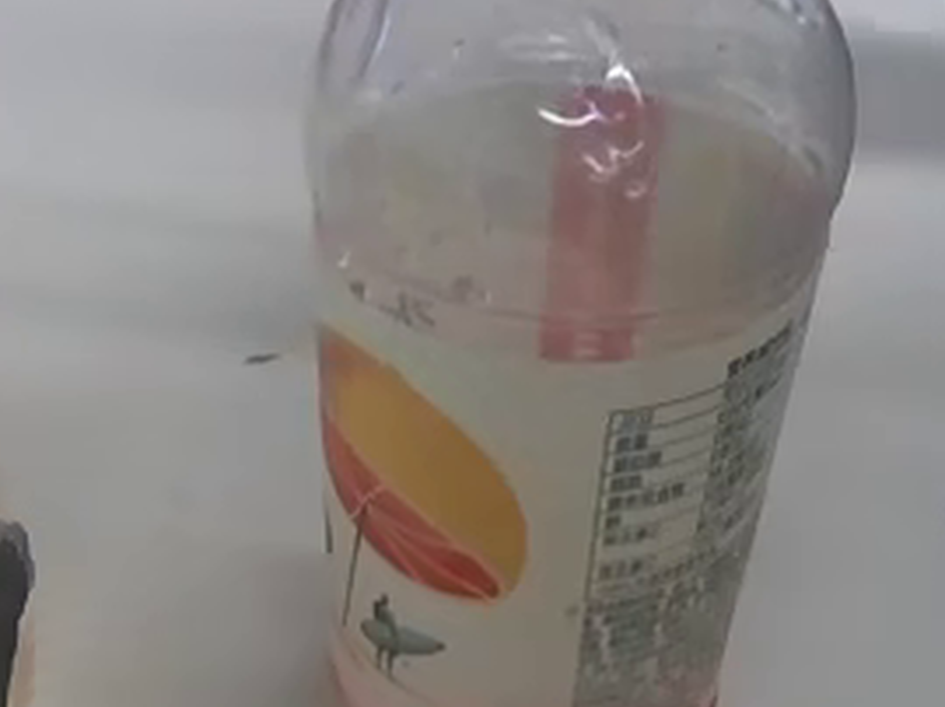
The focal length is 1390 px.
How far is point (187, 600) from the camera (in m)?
0.256
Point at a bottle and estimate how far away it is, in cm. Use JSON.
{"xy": [586, 71], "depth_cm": 14.1}
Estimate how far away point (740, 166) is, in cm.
14.4
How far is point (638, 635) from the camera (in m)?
0.177
